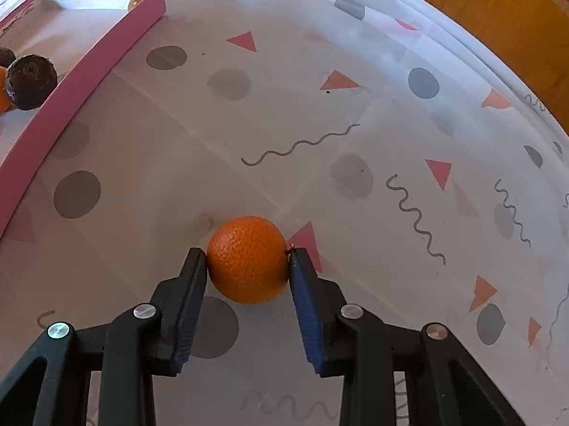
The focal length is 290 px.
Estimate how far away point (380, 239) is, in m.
0.15
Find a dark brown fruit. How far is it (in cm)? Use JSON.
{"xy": [30, 79], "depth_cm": 15.2}
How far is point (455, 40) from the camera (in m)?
0.24
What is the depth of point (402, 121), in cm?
19.8
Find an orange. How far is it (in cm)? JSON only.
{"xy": [246, 252], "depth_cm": 11.2}
